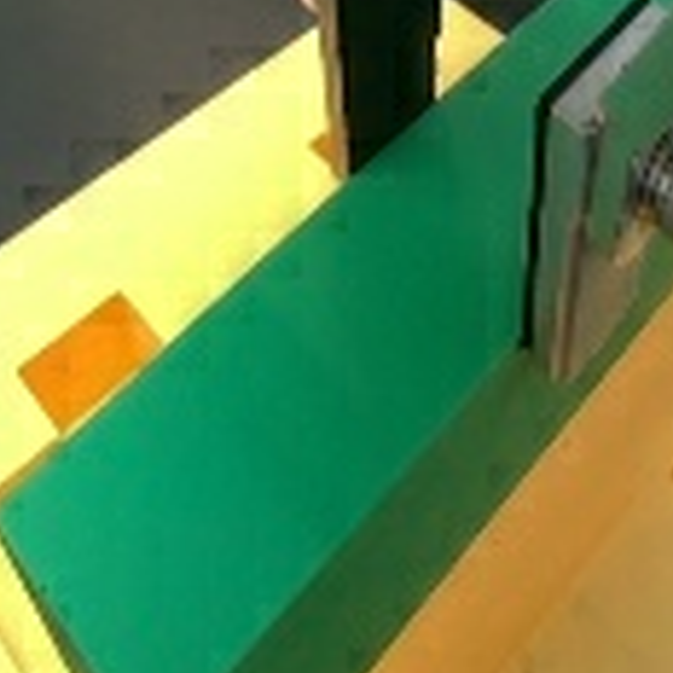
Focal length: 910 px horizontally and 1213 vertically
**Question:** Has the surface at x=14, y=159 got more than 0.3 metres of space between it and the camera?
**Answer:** Yep

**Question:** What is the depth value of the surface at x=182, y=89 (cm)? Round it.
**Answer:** The surface at x=182, y=89 sits about 40 centimetres away.

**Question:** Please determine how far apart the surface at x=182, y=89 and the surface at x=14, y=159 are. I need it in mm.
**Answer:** I get 71 millimetres.

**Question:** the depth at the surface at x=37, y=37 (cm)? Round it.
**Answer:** I'd estimate 42 centimetres.

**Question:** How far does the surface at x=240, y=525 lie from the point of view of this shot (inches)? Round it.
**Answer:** Roughly 5 inches from the viewpoint.

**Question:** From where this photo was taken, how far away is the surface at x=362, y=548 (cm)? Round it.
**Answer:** Around 12 centimetres.

